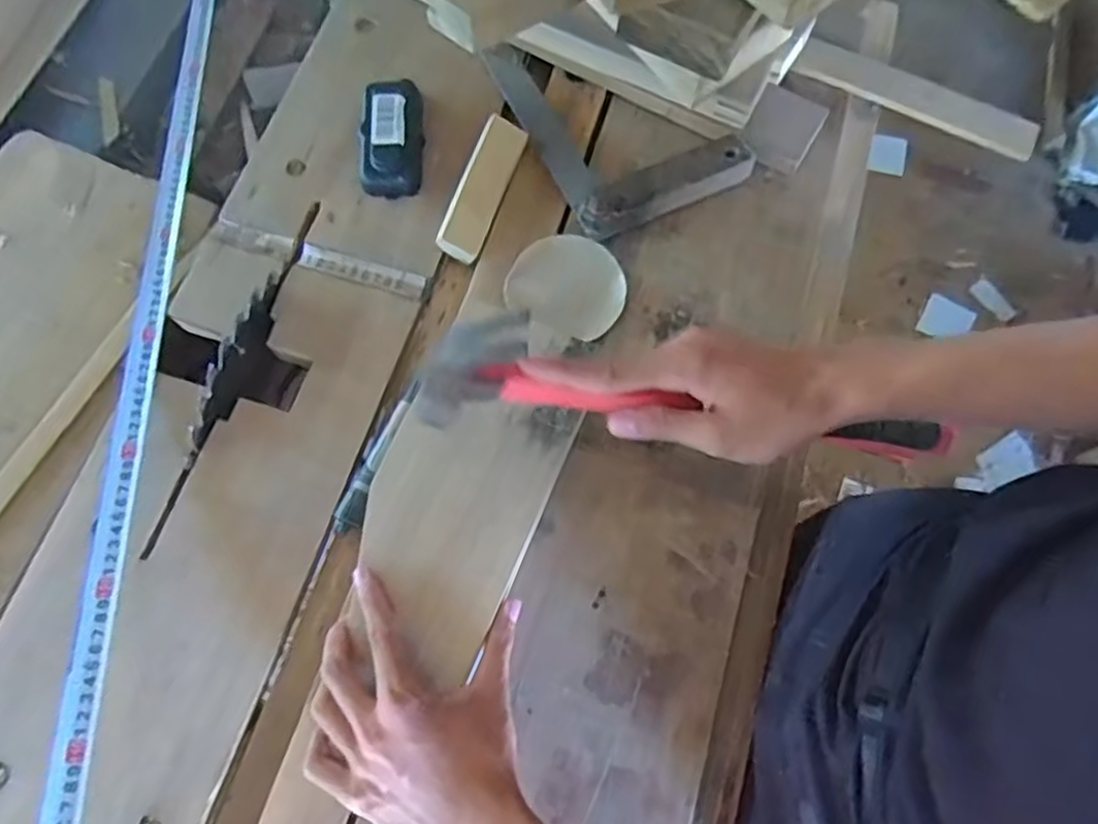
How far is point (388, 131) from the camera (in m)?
0.594
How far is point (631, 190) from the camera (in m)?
0.597
